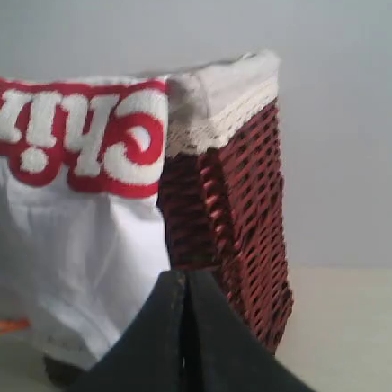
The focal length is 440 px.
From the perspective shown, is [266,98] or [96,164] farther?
[266,98]

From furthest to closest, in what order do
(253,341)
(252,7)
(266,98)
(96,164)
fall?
(252,7) > (266,98) > (96,164) > (253,341)

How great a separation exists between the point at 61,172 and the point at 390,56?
0.453m

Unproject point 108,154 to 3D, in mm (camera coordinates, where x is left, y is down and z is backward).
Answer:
(61, -29, -307)

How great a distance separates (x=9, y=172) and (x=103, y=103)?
3.48 inches

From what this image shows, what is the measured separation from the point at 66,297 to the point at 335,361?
0.347 m

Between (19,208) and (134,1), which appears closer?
(19,208)

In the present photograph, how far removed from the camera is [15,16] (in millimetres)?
697

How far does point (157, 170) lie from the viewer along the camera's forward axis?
0.316 meters

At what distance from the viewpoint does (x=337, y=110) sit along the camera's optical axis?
0.615 meters

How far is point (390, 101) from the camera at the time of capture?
1.936 feet

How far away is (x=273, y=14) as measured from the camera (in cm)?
58.6

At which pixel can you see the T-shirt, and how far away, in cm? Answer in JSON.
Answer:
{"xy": [42, 215], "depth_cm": 32.5}

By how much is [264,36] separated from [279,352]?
1.354ft

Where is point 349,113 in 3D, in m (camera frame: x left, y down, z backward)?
(-0.210, -0.113, -0.612)

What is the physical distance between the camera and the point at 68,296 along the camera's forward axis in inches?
13.34

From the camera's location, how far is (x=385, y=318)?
0.593m

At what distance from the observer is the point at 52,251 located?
0.329m
